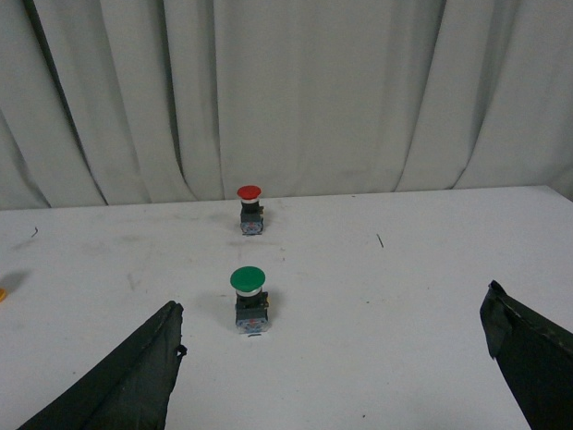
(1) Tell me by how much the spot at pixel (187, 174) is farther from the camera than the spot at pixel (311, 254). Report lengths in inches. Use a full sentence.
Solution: Depth-wise, the spot at pixel (187, 174) exceeds the spot at pixel (311, 254) by 4.4 inches.
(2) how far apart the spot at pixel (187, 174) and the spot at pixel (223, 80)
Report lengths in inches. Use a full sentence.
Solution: The 3D distance between the spot at pixel (187, 174) and the spot at pixel (223, 80) comes to 7.3 inches.
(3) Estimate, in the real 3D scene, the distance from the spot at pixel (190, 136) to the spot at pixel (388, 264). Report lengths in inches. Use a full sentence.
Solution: Going straight from the spot at pixel (190, 136) to the spot at pixel (388, 264) covers 15.1 inches.
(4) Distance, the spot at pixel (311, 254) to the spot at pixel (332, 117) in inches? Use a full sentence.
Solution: The 3D distance between the spot at pixel (311, 254) and the spot at pixel (332, 117) comes to 9.3 inches.
